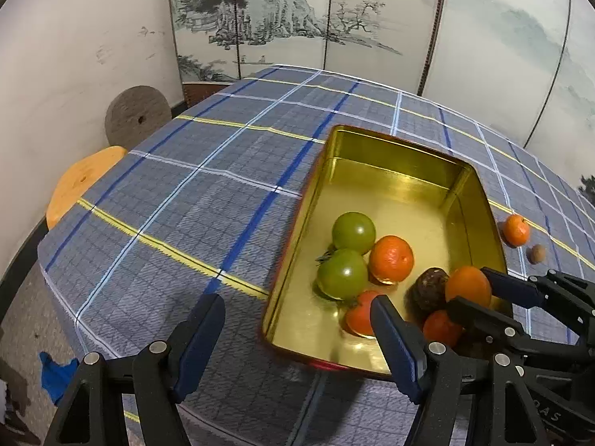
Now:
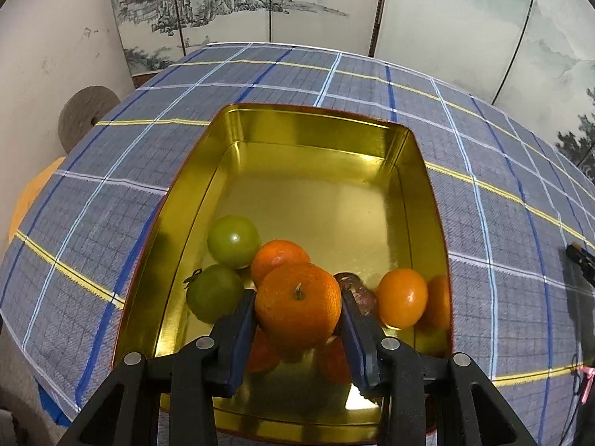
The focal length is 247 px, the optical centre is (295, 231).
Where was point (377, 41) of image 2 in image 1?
[426, 81]
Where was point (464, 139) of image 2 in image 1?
[504, 179]
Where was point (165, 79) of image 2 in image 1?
[244, 89]
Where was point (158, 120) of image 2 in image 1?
[250, 126]
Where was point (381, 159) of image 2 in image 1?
[445, 189]
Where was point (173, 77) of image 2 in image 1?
[253, 89]
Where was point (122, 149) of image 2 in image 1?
[216, 144]
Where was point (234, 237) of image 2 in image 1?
[359, 229]
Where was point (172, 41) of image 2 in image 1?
[228, 55]
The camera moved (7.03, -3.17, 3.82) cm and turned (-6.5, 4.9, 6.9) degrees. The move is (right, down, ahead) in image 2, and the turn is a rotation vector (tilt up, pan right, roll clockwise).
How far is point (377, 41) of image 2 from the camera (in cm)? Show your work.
Match in image 1: (426, 81)
Lens distortion: too large to triangulate
Estimated depth ≈ 60.9 cm
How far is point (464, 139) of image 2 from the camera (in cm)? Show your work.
Match in image 1: (504, 179)
Lens distortion: too large to triangulate
Estimated depth ≈ 28.3 cm
